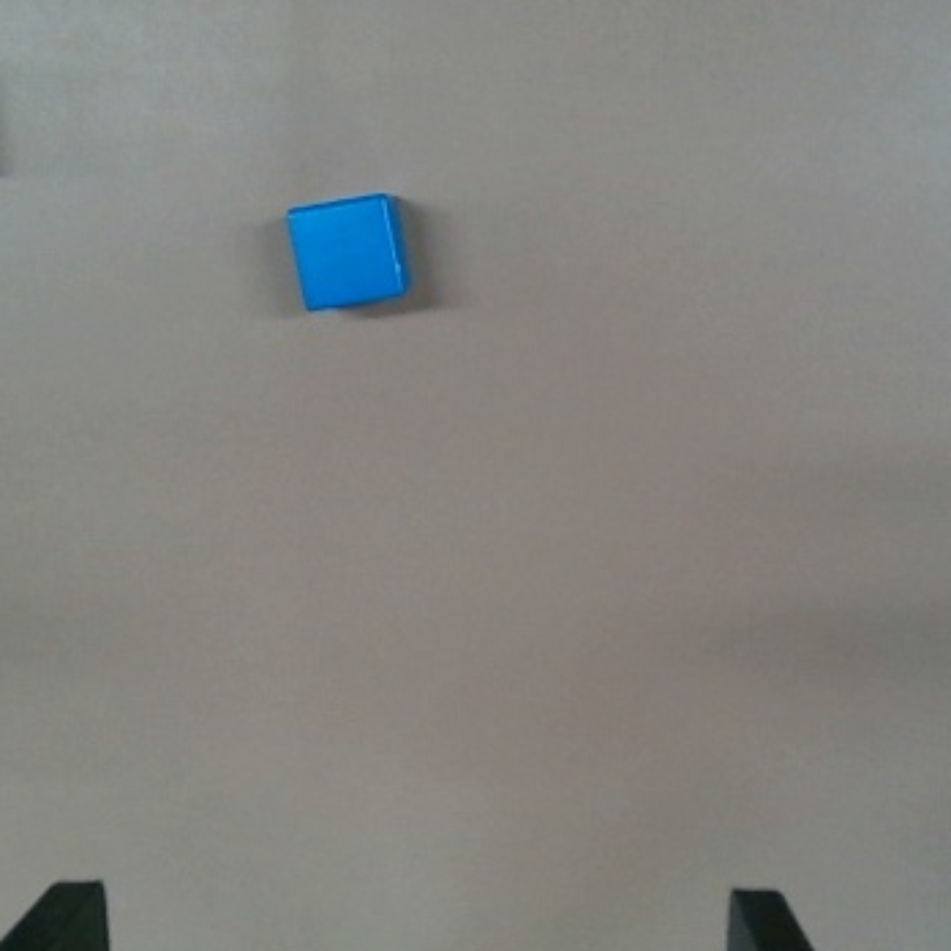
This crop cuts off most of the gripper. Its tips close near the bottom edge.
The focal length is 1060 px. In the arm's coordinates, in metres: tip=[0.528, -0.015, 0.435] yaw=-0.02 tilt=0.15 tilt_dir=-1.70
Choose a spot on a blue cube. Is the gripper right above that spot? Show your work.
Blue cube: pixel (350, 254)
Going straight down, the gripper lands at: (485, 428)
Error right in the image ≈ -0.065 m
Error up in the image ≈ 0.095 m
Image right, in the arm's axes = (cos(yaw), sin(yaw)) = (cos(-0.02), sin(-0.02)) = (1.000, -0.020)
Image up, in the arm's axes = (-sin(yaw), cos(yaw)) = (0.020, 1.000)
Move = error right * image right + error up * image up = -0.065 * (1.000, -0.020) + 0.095 * (0.020, 1.000) = (-0.063, 0.096) m
New position = tip + move = (0.528, -0.015) + (-0.063, 0.096) = (0.465, 0.081) m
Length of the move = sqrt((-0.063)^2 + 0.096^2) = 0.115 m
Lined up (within 0.02 m)? 0.115 >= 0.02, so no
